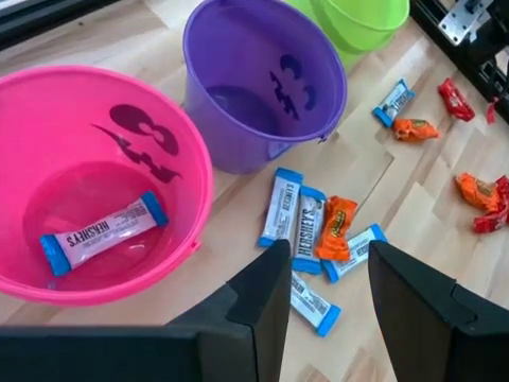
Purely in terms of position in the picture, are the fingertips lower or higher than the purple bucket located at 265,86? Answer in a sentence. The fingertips are lower in the picture.
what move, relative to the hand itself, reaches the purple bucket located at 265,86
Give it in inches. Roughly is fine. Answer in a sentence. The arm brings its fingertips to the purple bucket located at 265,86 by translating the gripper 2 in to the left, 1 in up and 12 in forward.
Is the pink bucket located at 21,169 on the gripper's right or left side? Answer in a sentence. Horizontally, the pink bucket located at 21,169 is offset from the gripper to the left.
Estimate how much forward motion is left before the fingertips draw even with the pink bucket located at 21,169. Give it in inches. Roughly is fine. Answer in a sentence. The pink bucket located at 21,169 lies ahead of the gripper tips, along the gripper axis, by 6 in.
